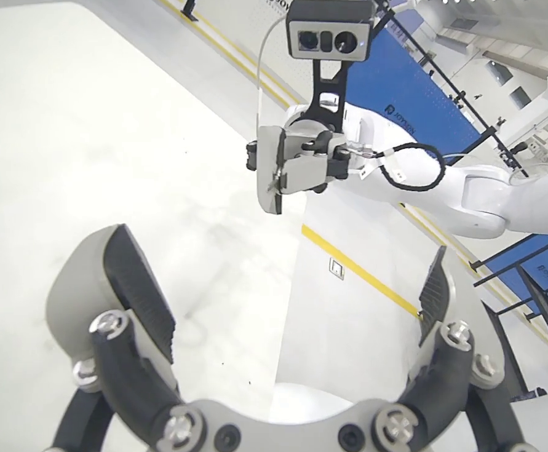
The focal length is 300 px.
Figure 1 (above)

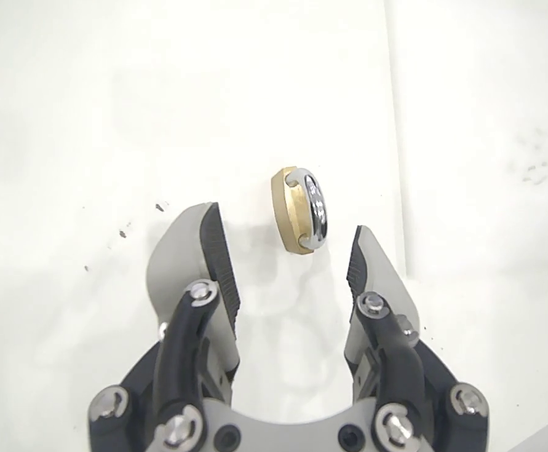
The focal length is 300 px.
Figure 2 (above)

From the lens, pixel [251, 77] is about 17 cm away.
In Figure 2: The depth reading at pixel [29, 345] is 15 cm.
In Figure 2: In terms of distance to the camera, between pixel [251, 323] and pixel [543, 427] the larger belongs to pixel [543, 427].
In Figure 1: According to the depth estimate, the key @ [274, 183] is 20 cm from the camera.
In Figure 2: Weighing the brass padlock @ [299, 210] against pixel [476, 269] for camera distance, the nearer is the brass padlock @ [299, 210].
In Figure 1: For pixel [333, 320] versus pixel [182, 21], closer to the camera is pixel [333, 320].
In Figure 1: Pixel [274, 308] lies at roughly 43 cm from the camera.
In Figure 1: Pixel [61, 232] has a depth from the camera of 30 cm.
